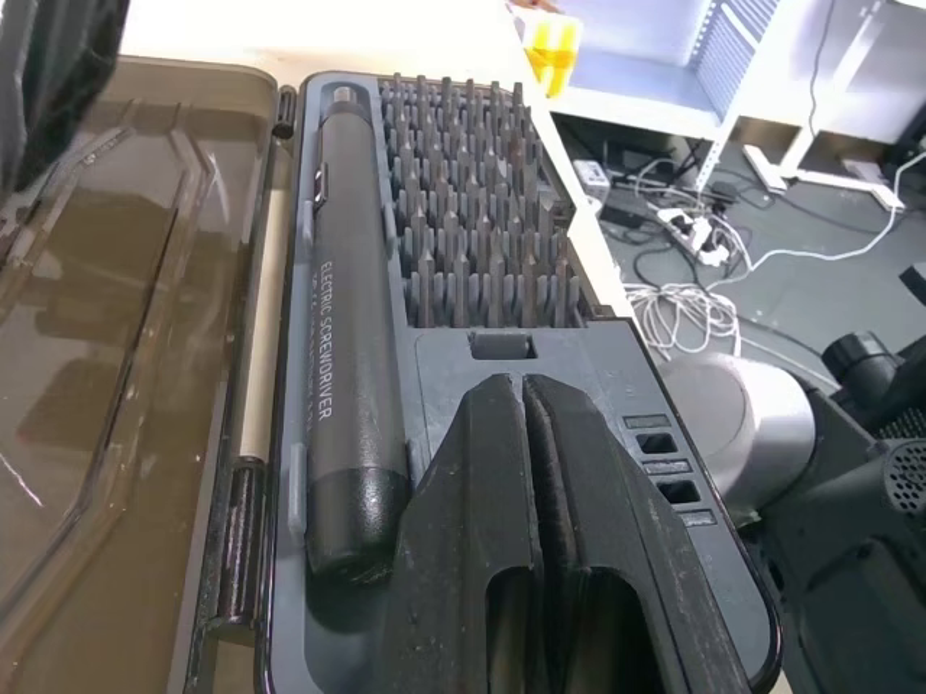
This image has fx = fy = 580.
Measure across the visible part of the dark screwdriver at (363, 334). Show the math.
Real span ~ 1.6 cm
Opposite edges: (311, 333), (392, 335)
Span in pixels = sqrt((392 - 311)**2 + (335 - 333)**2) = 81 px
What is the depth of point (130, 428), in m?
0.114
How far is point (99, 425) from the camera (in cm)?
11.3
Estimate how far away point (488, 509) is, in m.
0.064
